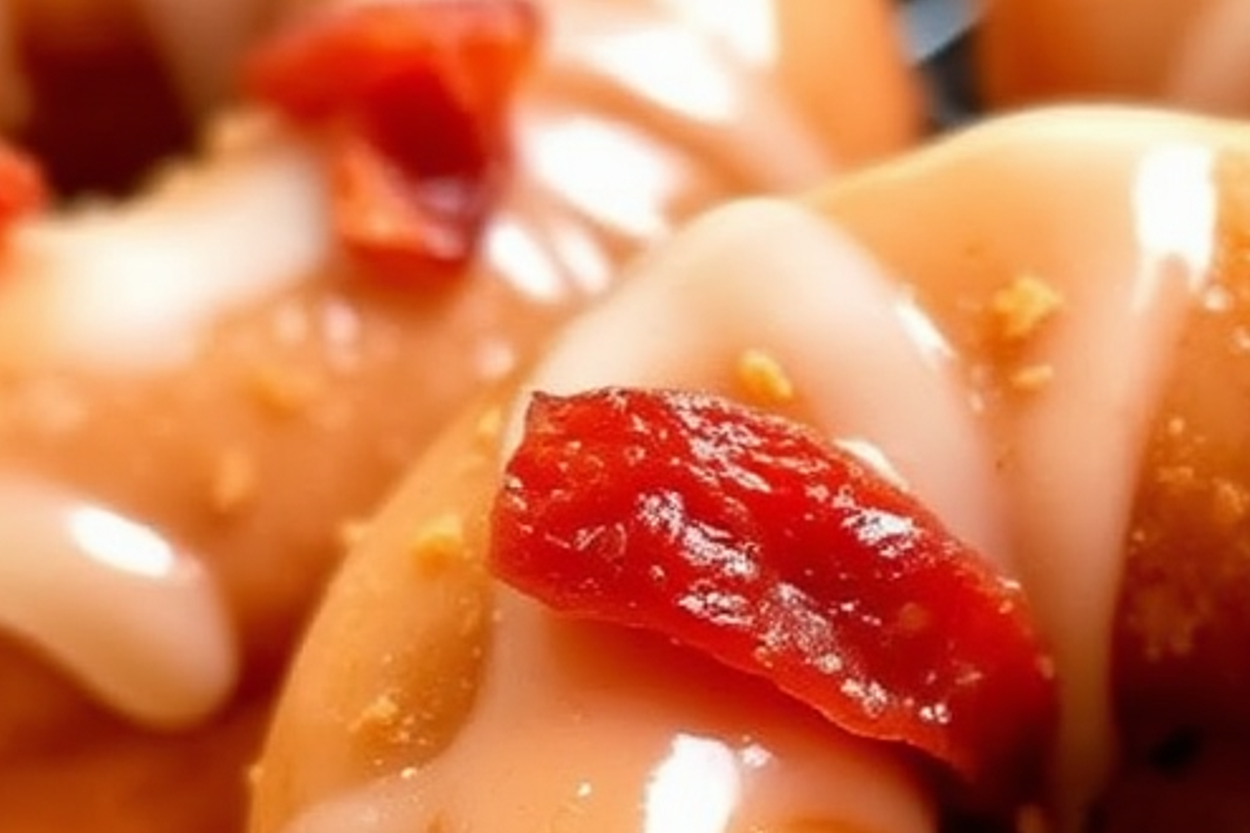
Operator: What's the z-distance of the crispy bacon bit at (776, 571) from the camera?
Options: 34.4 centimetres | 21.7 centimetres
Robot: 21.7 centimetres
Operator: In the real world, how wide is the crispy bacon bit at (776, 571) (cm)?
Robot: 1.1 centimetres.
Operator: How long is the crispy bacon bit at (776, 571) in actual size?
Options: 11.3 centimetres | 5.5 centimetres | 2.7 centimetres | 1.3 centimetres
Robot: 2.7 centimetres
